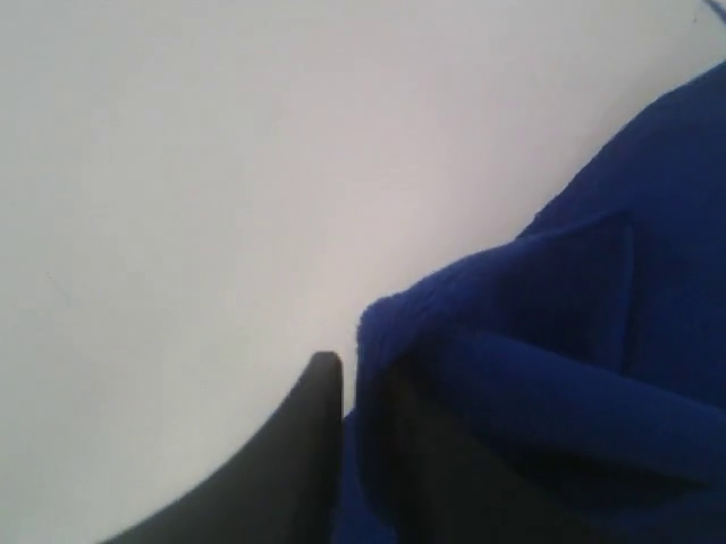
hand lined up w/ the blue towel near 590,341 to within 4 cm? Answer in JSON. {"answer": false}
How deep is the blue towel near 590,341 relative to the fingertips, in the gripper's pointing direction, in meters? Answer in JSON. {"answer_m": 0.041}
